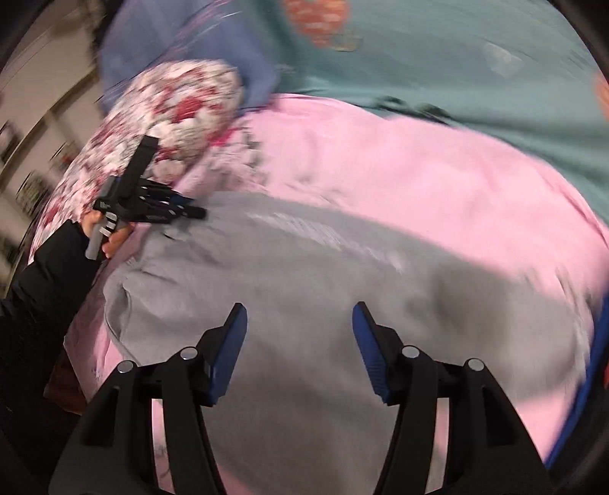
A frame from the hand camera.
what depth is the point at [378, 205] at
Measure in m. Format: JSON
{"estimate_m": 0.269}
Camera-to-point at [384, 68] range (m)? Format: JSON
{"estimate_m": 0.302}
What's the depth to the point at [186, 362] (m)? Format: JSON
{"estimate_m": 0.069}
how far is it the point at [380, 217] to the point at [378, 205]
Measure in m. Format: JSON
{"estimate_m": 0.017}
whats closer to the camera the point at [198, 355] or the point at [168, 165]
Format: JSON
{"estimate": "point at [198, 355]"}
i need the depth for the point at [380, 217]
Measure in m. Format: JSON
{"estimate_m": 0.262}
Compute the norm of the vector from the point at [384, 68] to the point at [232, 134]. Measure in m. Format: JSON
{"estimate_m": 0.328}
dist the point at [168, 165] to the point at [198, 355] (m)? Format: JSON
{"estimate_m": 0.461}
